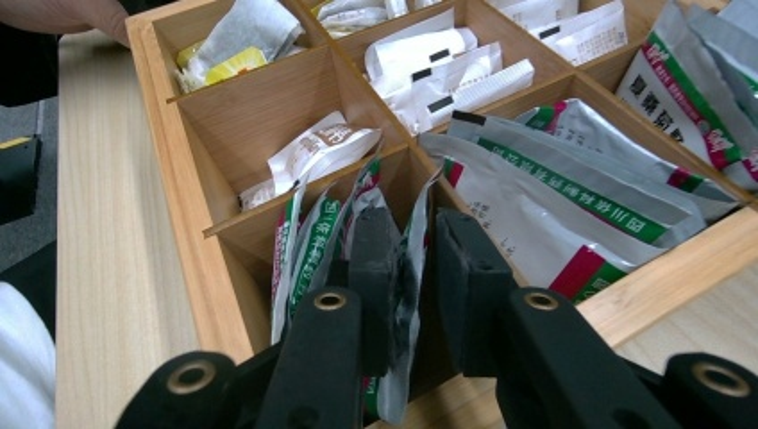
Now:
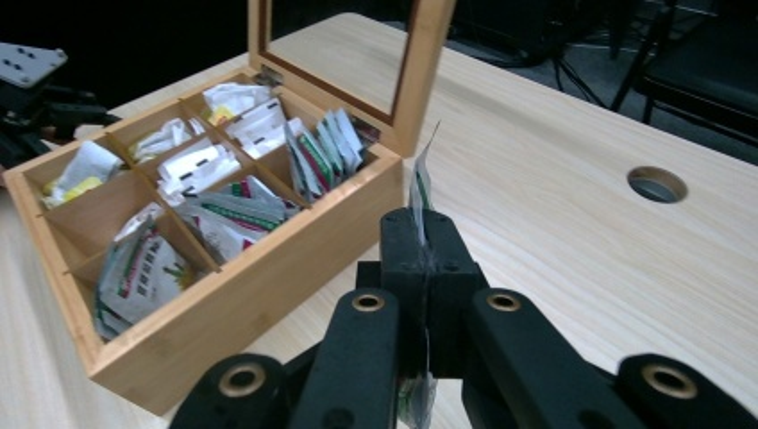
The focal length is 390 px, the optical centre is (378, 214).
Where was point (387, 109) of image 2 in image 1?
out of view
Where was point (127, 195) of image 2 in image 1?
[304, 91]
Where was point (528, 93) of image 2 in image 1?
out of view
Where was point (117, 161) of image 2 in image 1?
[295, 27]
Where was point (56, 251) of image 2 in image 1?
[192, 177]
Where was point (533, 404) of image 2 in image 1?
on the gripper
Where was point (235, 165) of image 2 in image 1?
[524, 70]
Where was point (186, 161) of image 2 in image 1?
[412, 48]
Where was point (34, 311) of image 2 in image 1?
[146, 246]
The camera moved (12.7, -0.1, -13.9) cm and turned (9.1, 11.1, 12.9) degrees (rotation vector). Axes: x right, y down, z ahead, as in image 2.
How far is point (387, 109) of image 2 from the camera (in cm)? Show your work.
In image 1: out of view, so can't triangulate
Depth by eye ≈ 30.6 cm
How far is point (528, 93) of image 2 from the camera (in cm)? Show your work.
In image 1: out of view, so can't triangulate
Depth by eye ≈ 47.4 cm
